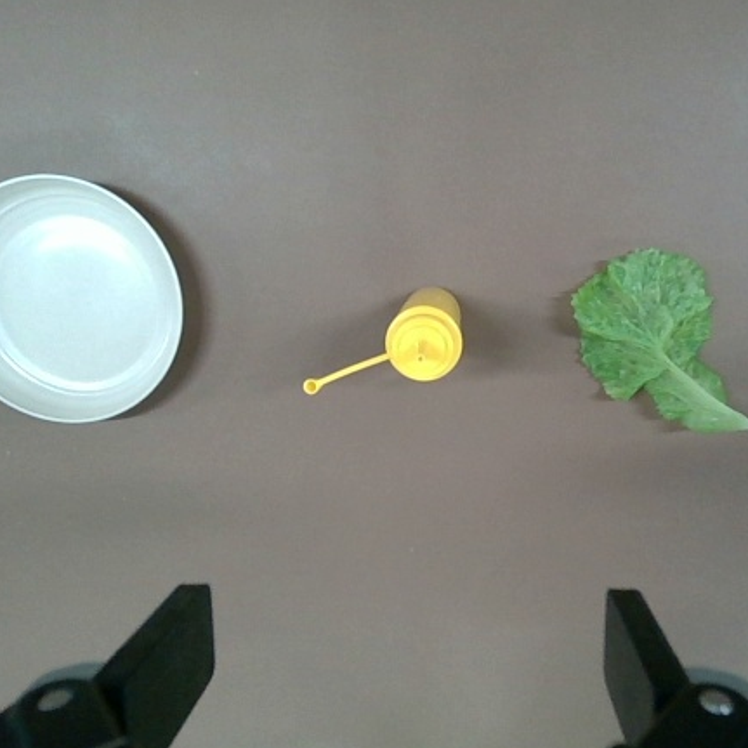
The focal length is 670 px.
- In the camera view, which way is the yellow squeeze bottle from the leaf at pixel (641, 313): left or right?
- Left.
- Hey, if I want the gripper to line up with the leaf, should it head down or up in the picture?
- Up.
